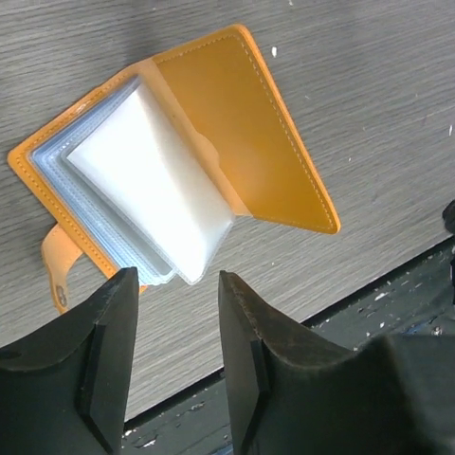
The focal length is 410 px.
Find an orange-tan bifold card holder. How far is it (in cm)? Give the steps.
Position in the image: (171, 155)
Edge pixels: (50, 212), (294, 125)
Apparent span = √((294 - 50)² + (212 - 125)²) = 259 px
True span ≈ 12.4 cm
Depth = focal length × true span / apparent span = 410 × 12.4 / 259 = 19.6 cm
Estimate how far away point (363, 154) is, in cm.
29.5
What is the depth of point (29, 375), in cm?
4.7
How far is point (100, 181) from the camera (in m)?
0.20
